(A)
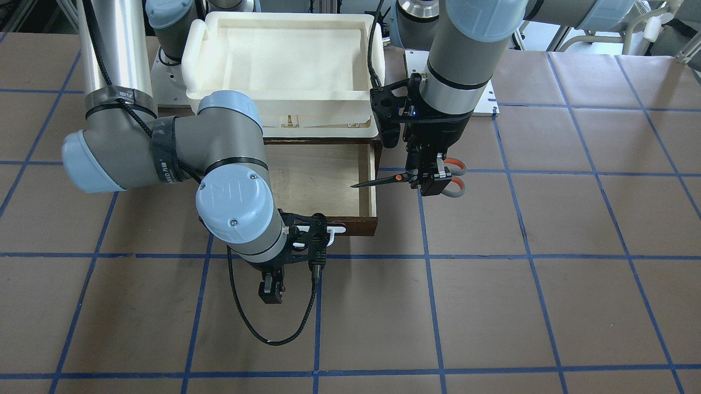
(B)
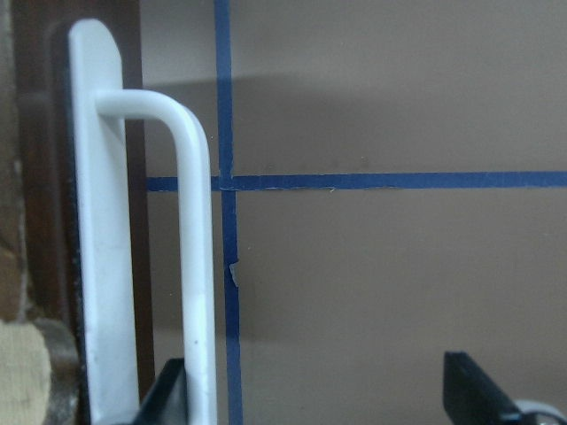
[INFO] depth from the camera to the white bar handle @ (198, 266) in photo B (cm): 14.2
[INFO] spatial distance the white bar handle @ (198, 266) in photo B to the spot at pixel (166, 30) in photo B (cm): 19.7
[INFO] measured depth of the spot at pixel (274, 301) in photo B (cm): 27.8
